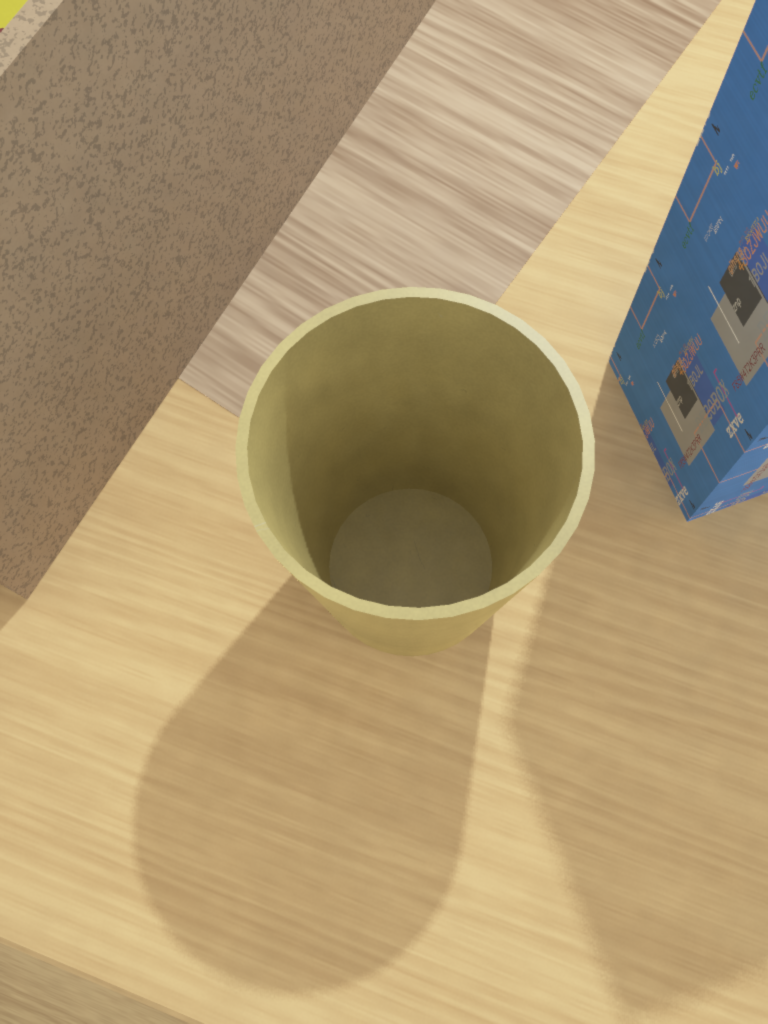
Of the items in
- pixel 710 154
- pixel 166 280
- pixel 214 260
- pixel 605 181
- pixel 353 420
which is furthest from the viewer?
pixel 605 181

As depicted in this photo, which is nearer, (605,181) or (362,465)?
(362,465)

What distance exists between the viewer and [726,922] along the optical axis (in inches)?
13.04

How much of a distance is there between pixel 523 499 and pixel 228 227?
150 mm

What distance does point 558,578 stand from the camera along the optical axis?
0.369 m

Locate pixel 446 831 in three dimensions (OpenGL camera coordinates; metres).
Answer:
(0.021, -0.105, -0.341)

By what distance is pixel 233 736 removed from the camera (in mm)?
353

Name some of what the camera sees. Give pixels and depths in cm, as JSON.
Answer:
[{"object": "cup", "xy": [414, 462], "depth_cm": 35.8}]

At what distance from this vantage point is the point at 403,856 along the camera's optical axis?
0.339 metres

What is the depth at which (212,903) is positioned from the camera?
33.5cm

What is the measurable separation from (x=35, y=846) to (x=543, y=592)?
0.192 metres

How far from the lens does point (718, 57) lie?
1.451 ft

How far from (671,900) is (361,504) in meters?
0.168

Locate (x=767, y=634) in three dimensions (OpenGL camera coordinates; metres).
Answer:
(0.134, -0.043, -0.361)

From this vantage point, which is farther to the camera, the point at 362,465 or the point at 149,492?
the point at 149,492

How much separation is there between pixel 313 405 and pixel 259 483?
0.130ft

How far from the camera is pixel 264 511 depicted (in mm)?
267

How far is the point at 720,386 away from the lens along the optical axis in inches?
12.29
